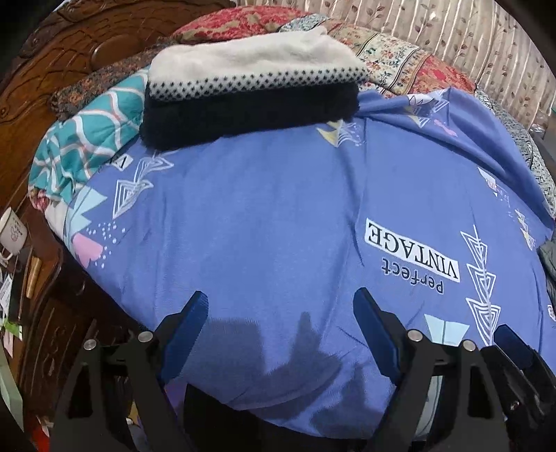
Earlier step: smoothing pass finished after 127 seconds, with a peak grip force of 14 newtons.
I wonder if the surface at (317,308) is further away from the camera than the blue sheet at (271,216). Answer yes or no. no
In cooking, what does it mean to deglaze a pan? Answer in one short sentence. It means adding liquid to a hot pan to loosen the browned bits stuck to the bottom.
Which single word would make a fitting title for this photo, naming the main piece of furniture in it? Bed
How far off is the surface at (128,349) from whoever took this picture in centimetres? approximately 6.0 centimeters
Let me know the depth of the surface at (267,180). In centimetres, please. approximately 28.9 centimeters
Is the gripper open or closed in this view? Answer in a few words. Open, with fingers apart
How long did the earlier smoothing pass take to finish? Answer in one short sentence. The smoothing pass took 127 seconds.
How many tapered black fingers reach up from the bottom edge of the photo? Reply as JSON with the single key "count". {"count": 2}
